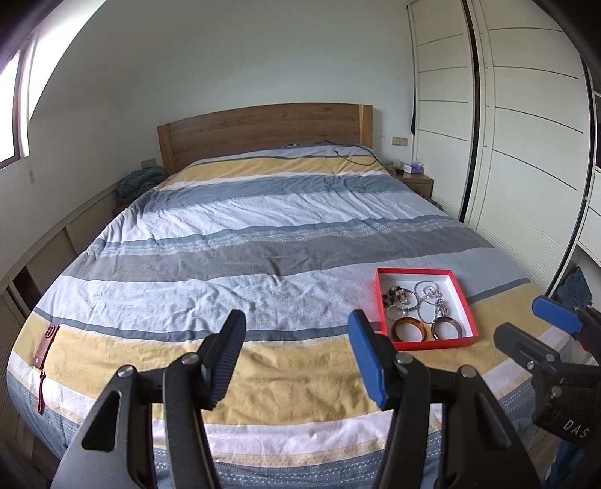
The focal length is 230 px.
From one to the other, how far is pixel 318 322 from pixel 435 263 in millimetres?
373

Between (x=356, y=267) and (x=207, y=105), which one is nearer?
(x=356, y=267)

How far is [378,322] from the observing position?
42.7 cm

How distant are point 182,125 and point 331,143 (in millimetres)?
1265

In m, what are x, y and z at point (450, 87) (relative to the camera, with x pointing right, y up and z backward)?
(1.181, 1.272, -1.123)

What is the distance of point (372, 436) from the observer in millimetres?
239

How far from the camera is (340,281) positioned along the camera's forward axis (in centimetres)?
53.8

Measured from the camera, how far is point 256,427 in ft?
0.86

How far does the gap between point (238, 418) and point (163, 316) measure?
29.5 centimetres

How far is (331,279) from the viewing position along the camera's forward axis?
1.791 ft

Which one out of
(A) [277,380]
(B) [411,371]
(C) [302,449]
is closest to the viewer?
(B) [411,371]

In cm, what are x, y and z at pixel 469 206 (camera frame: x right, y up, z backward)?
(127.1, 34.7, -132.7)

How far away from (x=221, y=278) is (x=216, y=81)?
70.05 inches

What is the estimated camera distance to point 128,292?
0.51 m

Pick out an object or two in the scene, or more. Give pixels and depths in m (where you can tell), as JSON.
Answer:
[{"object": "strap", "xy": [41, 401]}, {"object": "striped bedspread", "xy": [263, 241], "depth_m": 0.695}, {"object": "wooden headboard", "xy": [263, 128], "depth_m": 1.666}, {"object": "black cable", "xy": [359, 163]}, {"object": "white wardrobe", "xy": [526, 151]}, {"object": "shallow red tray", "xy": [379, 297], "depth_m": 0.446}]

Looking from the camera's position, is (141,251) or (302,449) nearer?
(302,449)

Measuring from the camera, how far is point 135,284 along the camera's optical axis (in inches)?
21.20

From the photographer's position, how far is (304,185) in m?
1.20
